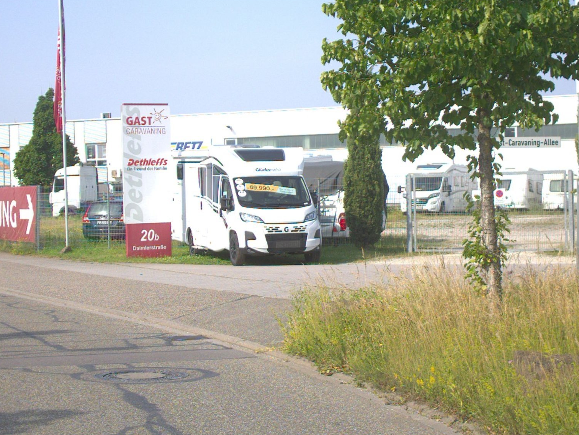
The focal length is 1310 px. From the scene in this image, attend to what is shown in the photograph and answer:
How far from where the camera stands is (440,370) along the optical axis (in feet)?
33.1

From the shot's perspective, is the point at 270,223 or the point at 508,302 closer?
the point at 508,302

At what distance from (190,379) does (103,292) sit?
1172 centimetres

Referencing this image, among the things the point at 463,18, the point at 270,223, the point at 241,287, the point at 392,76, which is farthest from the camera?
the point at 270,223

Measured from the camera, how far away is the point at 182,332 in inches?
659

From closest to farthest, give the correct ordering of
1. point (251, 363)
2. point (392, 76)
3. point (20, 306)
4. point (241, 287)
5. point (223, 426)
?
point (223, 426) → point (392, 76) → point (251, 363) → point (20, 306) → point (241, 287)

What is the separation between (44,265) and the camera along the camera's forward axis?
33.2m

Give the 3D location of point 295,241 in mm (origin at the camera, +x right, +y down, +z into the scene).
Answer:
(146, 527, 29714)

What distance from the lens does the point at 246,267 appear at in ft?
94.7

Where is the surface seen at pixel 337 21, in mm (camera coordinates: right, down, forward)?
(433, -1739, 11763)

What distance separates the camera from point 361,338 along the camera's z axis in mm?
11733

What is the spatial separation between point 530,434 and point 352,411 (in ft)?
6.82

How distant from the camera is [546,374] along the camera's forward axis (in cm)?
847

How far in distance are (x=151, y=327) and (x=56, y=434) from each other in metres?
8.44

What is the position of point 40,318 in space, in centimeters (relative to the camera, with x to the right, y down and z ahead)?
(-358, 145, 1880)

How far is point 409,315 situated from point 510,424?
292cm

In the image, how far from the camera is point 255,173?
30.8m

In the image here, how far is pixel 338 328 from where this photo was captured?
12.5 m

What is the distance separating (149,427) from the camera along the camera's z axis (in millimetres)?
9186

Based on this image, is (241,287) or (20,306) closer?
(20,306)

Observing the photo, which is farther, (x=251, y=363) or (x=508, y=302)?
(x=251, y=363)

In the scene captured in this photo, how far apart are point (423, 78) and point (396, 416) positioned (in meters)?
2.98

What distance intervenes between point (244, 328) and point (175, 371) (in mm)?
4075
